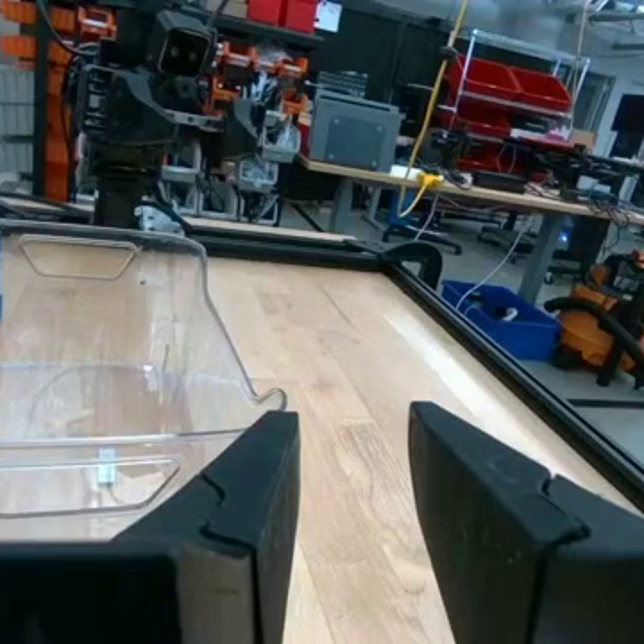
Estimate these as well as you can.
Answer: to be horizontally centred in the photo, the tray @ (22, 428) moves right.
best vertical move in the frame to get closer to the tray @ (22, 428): down
